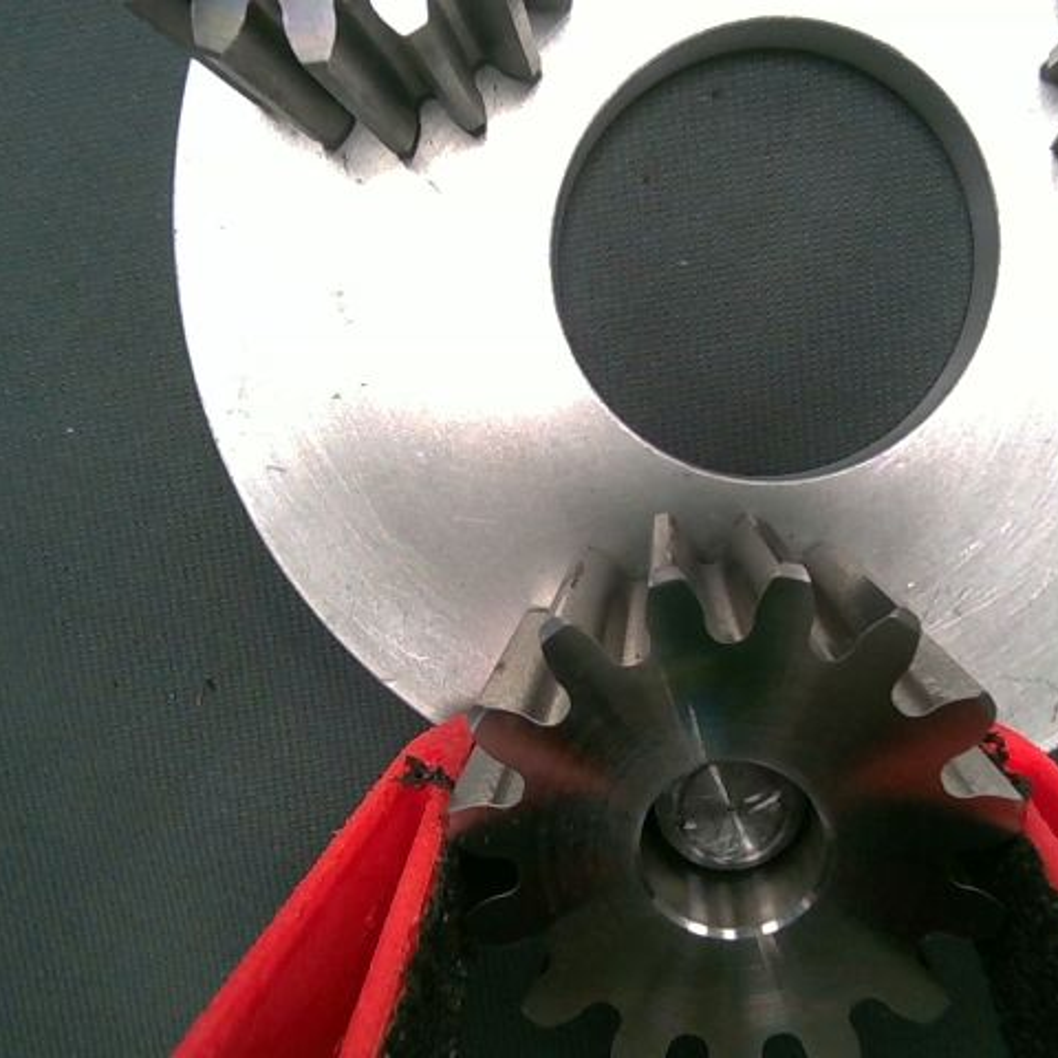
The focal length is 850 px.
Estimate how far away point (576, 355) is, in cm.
10.2
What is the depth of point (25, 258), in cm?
10.3
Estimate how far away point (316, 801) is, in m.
0.114
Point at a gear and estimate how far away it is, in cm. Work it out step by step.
Position in the image: (730, 776)
Endpoints: (487, 685), (942, 932)
Size in pixels = √((942 - 487)² + (932 - 685)²) = 518 px
Actual size ≈ 4.5 cm
Depth = focal length · actual size / size in pixels = 850 · 4.5 / 518 = 7.4 cm
